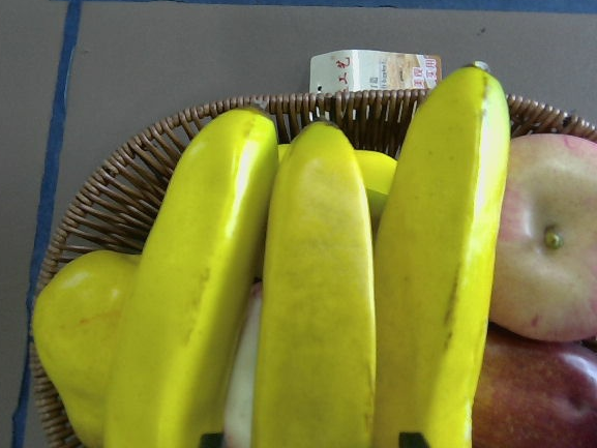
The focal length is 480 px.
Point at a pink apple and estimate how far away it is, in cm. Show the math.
Location: (545, 274)
Endpoints: (543, 133), (543, 339)
Apparent size = 339 - 133 = 206 px
Actual size ≈ 8.0 cm
Distance from the camera = focal length * actual size / apparent size = 480 * 8.0 / 206 = 18.6 cm
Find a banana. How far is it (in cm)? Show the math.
Location: (186, 303)
Endpoints: (138, 268), (248, 293)
Apparent size = sqrt((248 - 138)^2 + (293 - 268)^2) = 113 px
Actual size ≈ 4.0 cm
Distance from the camera = focal length * actual size / apparent size = 480 * 4.0 / 113 = 17.0 cm
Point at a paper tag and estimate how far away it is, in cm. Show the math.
Location: (345, 69)
Endpoints: (311, 72), (441, 66)
Apparent size = sqrt((441 - 311)^2 + (72 - 66)^2) = 130 px
Actual size ≈ 7.2 cm
Distance from the camera = focal length * actual size / apparent size = 480 * 7.2 / 130 = 26.6 cm
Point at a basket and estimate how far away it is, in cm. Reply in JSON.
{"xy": [111, 214], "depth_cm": 25.2}
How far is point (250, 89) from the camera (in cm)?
28.0
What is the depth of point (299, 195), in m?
0.16
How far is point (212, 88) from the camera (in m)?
0.28
